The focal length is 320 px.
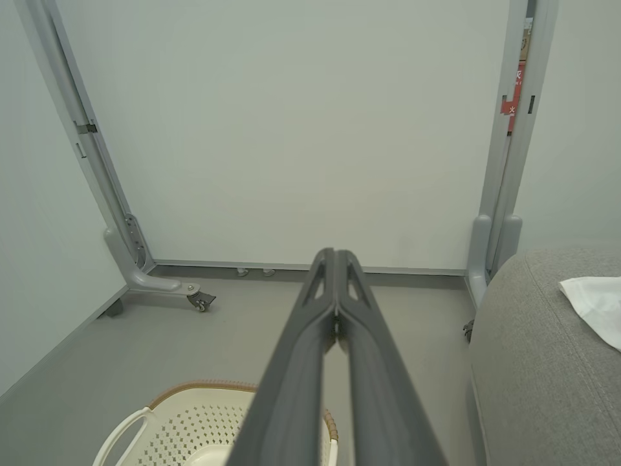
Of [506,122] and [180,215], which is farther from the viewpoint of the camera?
[180,215]

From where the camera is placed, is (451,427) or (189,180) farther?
(189,180)

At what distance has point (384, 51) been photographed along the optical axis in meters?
0.616

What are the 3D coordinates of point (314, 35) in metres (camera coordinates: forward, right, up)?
(0.630, 0.009, 0.396)

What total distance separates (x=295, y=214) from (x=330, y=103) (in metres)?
0.287

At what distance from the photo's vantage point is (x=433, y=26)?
22.81 inches

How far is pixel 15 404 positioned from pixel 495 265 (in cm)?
113.9

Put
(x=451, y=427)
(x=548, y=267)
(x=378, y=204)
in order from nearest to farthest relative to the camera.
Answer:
(x=548, y=267)
(x=451, y=427)
(x=378, y=204)

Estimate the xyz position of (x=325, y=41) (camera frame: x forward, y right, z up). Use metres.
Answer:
(0.631, 0.030, 0.384)

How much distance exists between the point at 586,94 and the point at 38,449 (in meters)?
1.247

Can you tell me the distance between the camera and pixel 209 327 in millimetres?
834

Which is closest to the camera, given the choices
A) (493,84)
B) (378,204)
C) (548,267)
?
(548,267)

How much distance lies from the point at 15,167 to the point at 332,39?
66.8 cm

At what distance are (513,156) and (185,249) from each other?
35.17 inches

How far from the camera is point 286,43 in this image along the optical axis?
64.7 centimetres

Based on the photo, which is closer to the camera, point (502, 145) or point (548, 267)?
point (548, 267)

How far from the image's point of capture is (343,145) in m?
0.720

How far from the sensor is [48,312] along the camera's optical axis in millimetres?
688

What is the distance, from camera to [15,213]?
62.0 cm

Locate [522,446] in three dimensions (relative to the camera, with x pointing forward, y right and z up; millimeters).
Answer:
(293, 207, -209)

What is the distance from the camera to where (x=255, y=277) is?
101.5cm

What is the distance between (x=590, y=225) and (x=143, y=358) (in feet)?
3.551

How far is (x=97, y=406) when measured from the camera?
26.28 inches
